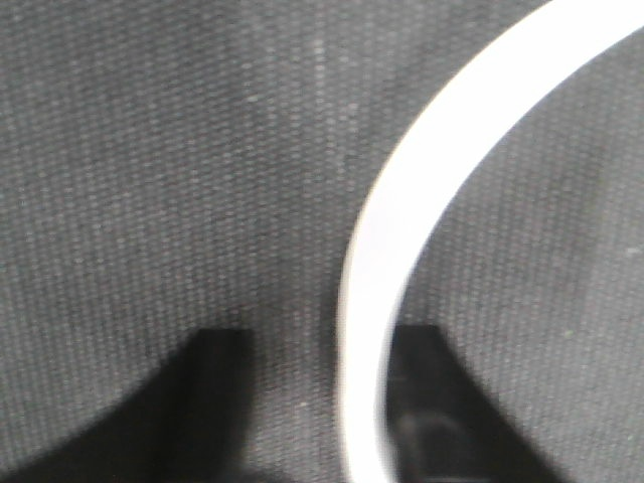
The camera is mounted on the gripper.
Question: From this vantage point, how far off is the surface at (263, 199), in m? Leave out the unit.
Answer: 0.101

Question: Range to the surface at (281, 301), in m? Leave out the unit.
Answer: 0.108

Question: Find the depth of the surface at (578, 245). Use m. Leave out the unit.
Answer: 0.102

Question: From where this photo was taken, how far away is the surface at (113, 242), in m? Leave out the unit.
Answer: 0.105

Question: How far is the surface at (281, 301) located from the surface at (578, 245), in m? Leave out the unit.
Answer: 0.063

